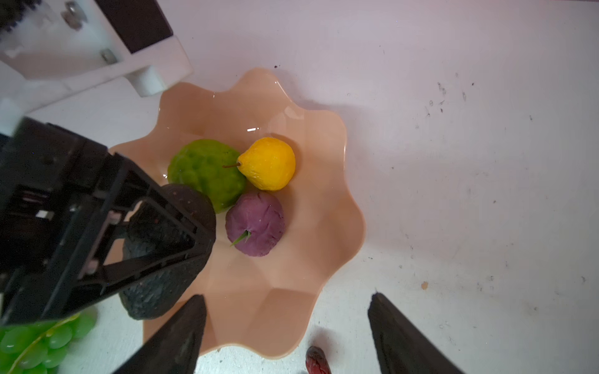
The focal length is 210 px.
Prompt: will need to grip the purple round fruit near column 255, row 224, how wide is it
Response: 0.051 m

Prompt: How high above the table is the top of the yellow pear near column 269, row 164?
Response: 0.067 m

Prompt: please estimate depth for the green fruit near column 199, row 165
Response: 0.188 m

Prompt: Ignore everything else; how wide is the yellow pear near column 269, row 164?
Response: 0.048 m

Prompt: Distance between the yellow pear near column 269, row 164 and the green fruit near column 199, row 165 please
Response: 0.062 m

